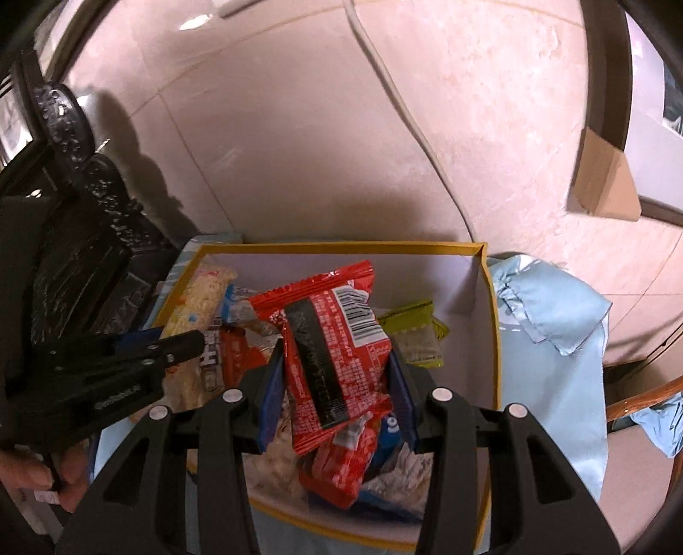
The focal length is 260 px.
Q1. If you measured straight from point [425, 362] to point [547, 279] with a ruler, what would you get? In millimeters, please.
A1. approx 190 mm

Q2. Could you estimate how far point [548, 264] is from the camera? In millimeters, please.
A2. 254 mm.

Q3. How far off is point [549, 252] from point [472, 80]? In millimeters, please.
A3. Around 244 mm.

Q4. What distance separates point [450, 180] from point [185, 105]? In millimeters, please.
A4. Straight line: 327 mm.

